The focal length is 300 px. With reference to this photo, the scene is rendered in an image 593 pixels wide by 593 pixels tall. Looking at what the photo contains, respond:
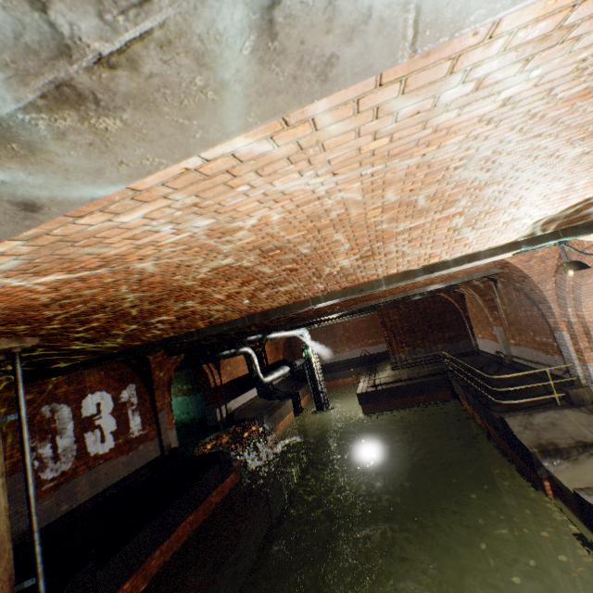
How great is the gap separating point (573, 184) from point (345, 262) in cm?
257

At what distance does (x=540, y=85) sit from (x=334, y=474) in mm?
21308

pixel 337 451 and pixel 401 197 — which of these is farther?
pixel 337 451

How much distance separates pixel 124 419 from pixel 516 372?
15177 millimetres

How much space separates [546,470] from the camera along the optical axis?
276 inches

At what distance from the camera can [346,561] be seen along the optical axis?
11953mm

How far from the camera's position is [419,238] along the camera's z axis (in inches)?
148

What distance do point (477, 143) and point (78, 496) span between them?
472 inches

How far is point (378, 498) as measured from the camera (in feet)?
49.2

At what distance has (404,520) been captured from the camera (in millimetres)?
13367

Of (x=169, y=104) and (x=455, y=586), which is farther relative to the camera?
(x=455, y=586)

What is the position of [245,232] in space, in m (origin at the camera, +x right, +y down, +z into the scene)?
(-0.42, -0.53, 2.43)

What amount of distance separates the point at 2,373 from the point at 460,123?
901 cm

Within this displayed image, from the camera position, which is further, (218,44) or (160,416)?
(160,416)

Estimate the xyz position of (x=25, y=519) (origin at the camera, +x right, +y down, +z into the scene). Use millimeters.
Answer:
(-6527, 5367, 7141)

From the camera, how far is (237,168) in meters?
1.23

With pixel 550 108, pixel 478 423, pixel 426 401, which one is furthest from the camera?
pixel 426 401

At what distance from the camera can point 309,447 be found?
68.7 ft

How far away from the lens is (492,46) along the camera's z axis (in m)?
0.90

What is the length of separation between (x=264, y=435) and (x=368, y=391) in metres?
6.20

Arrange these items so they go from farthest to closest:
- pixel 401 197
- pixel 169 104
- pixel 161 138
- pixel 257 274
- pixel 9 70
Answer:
pixel 257 274
pixel 401 197
pixel 161 138
pixel 169 104
pixel 9 70

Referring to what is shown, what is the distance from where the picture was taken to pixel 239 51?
490mm

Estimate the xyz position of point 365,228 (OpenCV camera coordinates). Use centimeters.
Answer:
(73, -72, 315)
